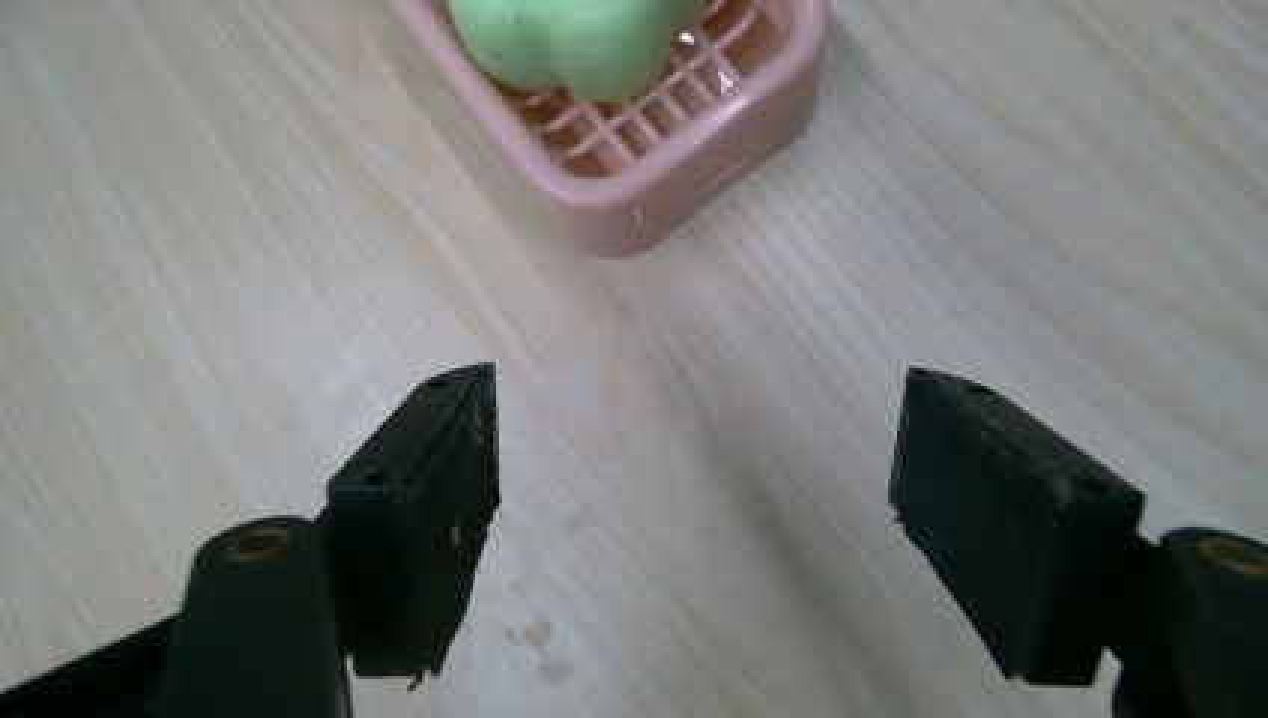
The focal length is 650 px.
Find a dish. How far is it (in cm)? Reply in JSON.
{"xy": [704, 157], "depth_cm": 15.6}
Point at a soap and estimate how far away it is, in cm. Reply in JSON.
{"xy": [578, 40], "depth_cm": 14.1}
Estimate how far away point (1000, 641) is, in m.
0.08
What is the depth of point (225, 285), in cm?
19.7
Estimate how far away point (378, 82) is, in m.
0.20
